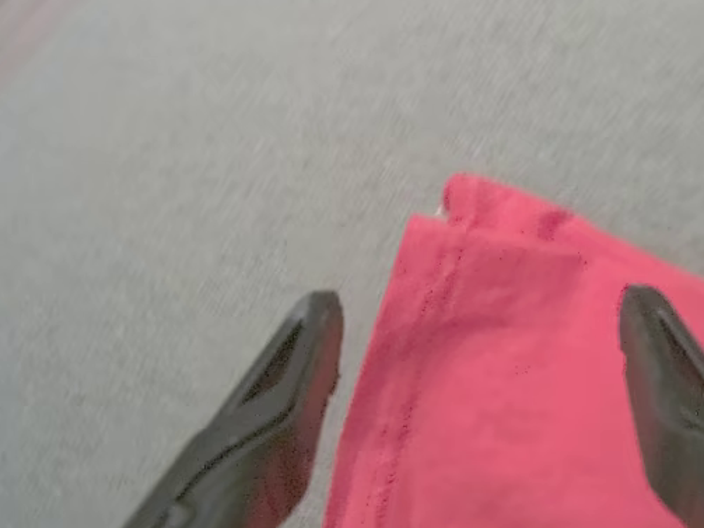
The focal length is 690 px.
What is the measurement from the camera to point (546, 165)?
252 millimetres

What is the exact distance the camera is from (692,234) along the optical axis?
208mm

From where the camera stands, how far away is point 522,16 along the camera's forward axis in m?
0.30

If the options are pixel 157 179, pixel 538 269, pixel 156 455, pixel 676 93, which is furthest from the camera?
pixel 157 179

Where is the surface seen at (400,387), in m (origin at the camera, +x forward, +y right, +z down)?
(0.206, 0.015, 0.037)

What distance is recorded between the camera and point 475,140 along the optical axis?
27.8 cm

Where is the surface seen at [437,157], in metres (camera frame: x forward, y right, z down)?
(0.285, 0.036, -0.044)

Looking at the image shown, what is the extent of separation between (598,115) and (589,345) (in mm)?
106

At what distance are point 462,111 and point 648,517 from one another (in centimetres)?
18.7

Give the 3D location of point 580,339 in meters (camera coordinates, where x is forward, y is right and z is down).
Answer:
(0.189, 0.065, 0.022)

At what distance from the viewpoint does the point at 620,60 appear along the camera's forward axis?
0.26 metres

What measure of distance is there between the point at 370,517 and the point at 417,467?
0.061 ft

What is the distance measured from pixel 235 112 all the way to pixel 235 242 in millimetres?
89

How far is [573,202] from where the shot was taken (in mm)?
237

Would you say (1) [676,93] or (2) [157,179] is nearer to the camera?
(1) [676,93]

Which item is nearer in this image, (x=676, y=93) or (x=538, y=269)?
(x=538, y=269)

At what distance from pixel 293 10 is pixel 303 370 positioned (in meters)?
0.35

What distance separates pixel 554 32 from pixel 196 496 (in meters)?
0.27

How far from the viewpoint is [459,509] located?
0.596 ft

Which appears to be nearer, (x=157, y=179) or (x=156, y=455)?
(x=156, y=455)

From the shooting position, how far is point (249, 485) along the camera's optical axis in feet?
0.26

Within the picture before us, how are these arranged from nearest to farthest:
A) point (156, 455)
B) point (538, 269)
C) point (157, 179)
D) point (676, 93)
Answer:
point (538, 269), point (676, 93), point (156, 455), point (157, 179)

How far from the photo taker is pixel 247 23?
423 millimetres
